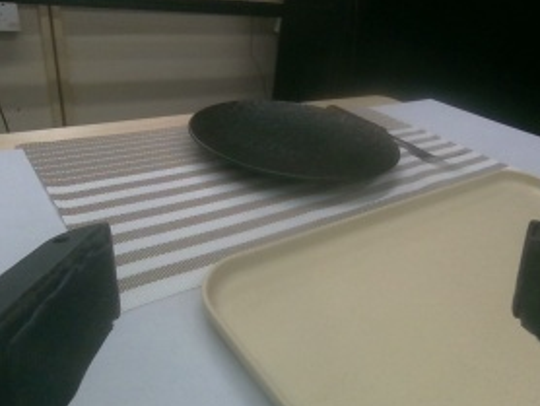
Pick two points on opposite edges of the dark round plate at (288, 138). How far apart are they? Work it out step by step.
Real size ≈ 20.0 cm
Opposite edges: (191, 128), (399, 153)
Size in pixels = √((399 - 191)² + (153 - 128)²) = 209 px
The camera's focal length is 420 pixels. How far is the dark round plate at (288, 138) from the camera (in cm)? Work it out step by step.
Distance from the camera = focal length × real size / size in pixels = 420 × 20.0 / 209 = 40.2 cm
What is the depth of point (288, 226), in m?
0.307
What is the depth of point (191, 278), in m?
0.244
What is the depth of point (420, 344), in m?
0.218
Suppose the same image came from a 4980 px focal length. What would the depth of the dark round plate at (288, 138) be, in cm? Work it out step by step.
Distance from the camera = focal length × real size / size in pixels = 4980 × 20.0 / 209 = 476.6 cm
